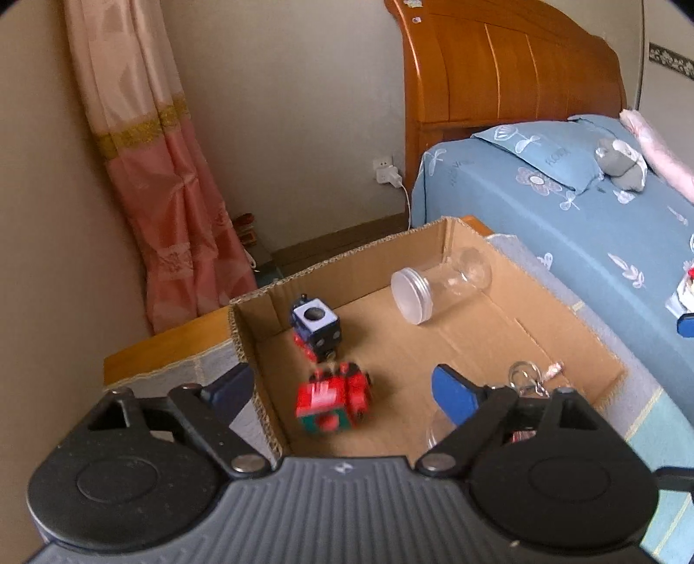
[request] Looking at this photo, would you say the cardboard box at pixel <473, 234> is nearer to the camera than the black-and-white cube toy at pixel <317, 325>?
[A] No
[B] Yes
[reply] A
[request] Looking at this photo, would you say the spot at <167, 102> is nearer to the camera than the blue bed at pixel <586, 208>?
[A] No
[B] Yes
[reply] B
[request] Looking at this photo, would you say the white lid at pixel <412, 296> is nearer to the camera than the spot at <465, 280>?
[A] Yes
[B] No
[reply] A
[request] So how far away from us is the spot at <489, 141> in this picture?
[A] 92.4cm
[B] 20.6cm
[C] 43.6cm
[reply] A
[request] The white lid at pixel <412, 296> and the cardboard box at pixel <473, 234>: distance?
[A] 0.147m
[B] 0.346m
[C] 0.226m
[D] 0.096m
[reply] D
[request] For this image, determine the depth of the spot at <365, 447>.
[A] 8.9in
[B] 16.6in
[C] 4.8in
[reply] A
